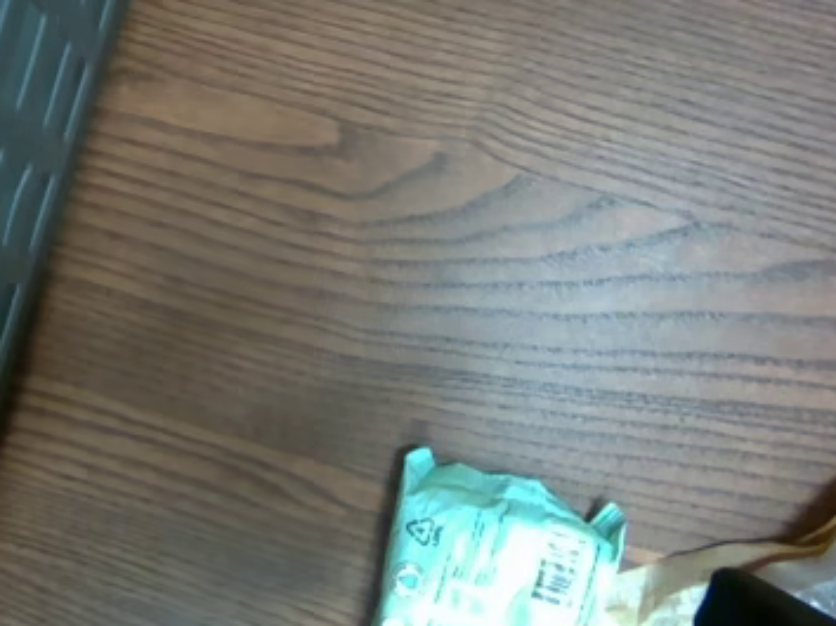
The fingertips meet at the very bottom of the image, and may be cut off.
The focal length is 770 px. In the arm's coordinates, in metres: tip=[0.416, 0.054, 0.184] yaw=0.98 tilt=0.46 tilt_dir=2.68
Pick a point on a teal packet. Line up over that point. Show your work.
Teal packet: pixel (499, 568)
Going straight down, the gripper lands at: (346, 425)
Offset right in the picture ≈ 0.052 m
Offset up in the picture ≈ -0.045 m
Picture right, in the arm's axes = (cos(yaw), sin(yaw)) = (cos(0.98), sin(0.98)) = (0.557, 0.830)
Picture up, in the arm's axes = (-sin(yaw), cos(yaw)) = (-0.830, 0.557)
Move = offset right * picture right + offset up * picture up = 0.052 * (0.557, 0.830) + (-0.045) * (-0.830, 0.557) = (0.066, 0.018) m
Goal = tip + move = (0.416, 0.054) + (0.066, 0.018) = (0.482, 0.072) m
Length of the move = sqrt(0.066^2 + 0.018^2) = 0.068 m
Lined up before moving (within 0.02 m)? 0.068 >= 0.02, so no
